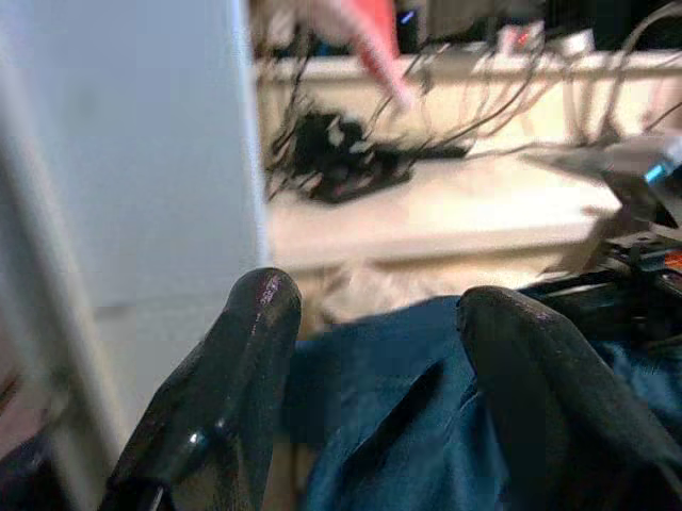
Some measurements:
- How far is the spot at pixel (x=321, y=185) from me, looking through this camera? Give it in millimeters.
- 764 mm, roughly.
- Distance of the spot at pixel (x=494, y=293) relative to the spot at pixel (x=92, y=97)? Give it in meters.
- 0.272 m
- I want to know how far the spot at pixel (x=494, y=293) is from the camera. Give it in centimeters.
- Estimated at 9.2 cm.
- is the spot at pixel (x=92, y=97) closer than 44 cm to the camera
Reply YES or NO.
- YES
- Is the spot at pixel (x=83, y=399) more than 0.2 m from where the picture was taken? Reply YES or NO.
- YES
